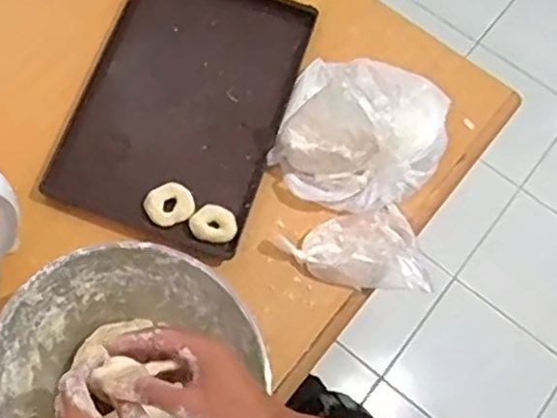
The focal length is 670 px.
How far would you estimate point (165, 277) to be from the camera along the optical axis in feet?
2.260

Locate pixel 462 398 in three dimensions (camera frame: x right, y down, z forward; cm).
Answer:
(39.4, 41.7, 157.0)

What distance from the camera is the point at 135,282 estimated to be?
69.3cm

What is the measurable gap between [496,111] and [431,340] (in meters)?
0.803

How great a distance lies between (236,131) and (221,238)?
0.145 m

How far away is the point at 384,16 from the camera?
3.030 ft

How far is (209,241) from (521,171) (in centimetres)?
134.7

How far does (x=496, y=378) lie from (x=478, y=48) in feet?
2.810

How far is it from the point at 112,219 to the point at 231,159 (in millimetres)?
165

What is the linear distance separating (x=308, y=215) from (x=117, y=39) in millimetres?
335

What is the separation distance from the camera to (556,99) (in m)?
1.881

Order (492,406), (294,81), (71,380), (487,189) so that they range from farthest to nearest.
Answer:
(487,189), (492,406), (294,81), (71,380)

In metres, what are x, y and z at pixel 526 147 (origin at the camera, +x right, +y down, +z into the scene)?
(0.627, -0.160, 1.890)

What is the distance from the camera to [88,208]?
74.1 cm

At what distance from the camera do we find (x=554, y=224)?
1.719 metres

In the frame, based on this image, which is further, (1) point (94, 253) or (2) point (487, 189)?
(2) point (487, 189)

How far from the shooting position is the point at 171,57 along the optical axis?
0.844 metres

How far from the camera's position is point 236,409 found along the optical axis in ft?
1.574

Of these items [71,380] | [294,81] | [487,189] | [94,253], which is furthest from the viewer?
[487,189]

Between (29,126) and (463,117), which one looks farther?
(463,117)

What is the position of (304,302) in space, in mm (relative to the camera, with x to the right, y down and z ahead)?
(26, 105, 769)

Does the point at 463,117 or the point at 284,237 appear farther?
the point at 463,117

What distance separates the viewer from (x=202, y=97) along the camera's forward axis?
0.836 metres
